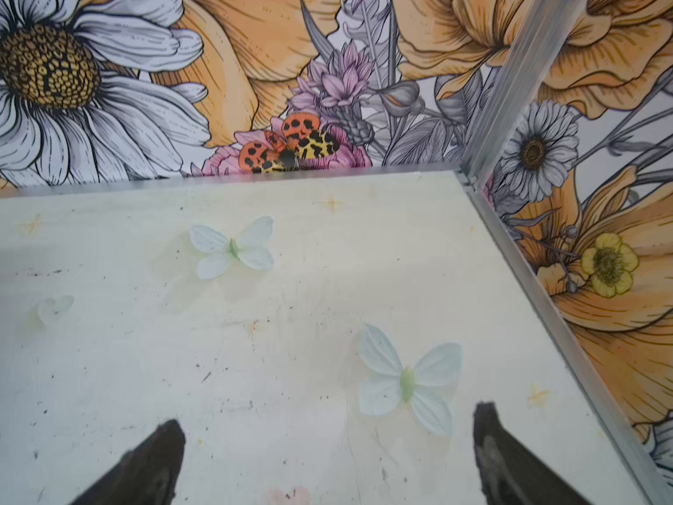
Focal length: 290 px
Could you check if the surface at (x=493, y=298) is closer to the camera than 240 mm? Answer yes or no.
no

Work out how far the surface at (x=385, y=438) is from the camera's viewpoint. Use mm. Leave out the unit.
247

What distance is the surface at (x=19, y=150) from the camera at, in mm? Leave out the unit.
376

